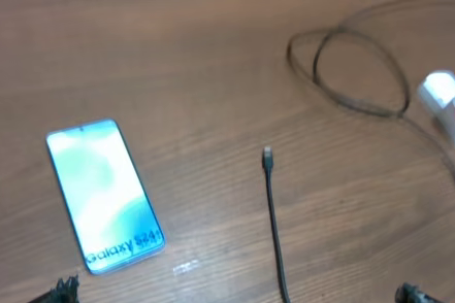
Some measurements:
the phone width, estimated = 7.3 centimetres
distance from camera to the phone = 32.0 centimetres
